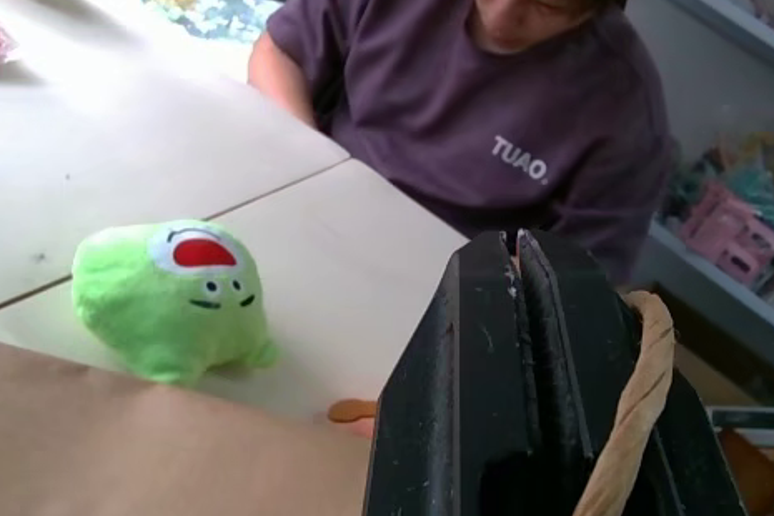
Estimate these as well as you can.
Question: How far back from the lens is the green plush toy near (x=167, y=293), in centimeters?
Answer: About 27.7 cm

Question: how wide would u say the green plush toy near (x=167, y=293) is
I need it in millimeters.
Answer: About 79 mm

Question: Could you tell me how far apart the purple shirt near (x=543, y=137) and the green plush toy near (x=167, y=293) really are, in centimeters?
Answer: About 61.5 cm

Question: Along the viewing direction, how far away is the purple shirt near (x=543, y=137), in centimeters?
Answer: About 82.8 cm

